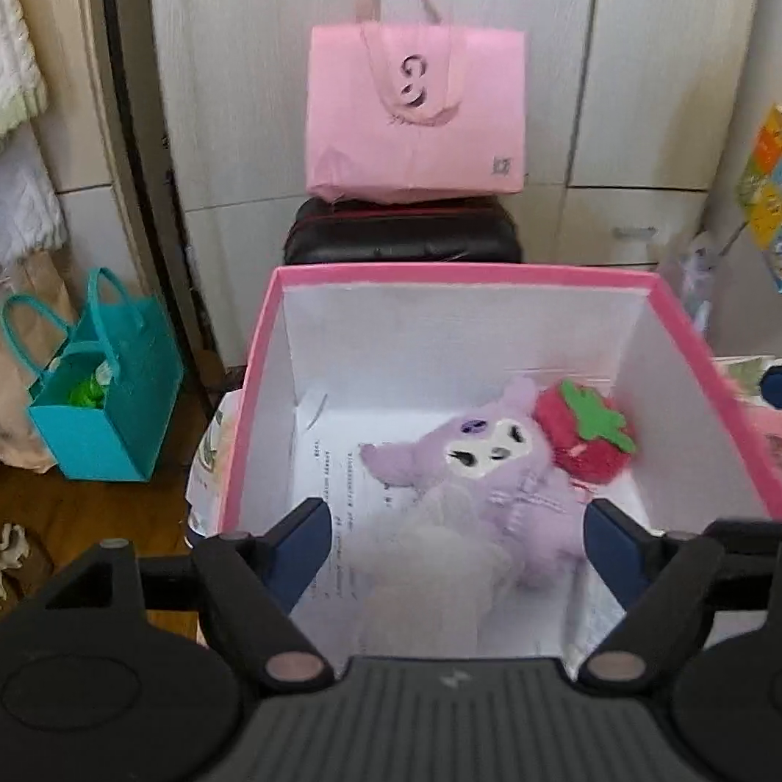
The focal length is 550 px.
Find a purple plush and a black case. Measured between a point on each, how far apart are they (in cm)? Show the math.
Purple plush: at (496, 452), depth ≈ 27.4 cm
Black case: at (455, 230), depth ≈ 77.9 cm
Difference across the image ≈ 25.5 cm
Depth difference = 77.9 - 27.4 = 50.5 cm
Distance = sqrt(difference across the image^2 + depth difference^2) = sqrt(25.5^2 + 50.5^2) = 56.6 cm
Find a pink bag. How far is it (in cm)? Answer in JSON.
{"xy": [414, 114], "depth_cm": 70.7}
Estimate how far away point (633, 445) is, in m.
0.299
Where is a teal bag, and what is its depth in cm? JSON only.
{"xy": [112, 442], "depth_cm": 73.7}
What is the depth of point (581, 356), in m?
0.313
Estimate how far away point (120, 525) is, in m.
0.932
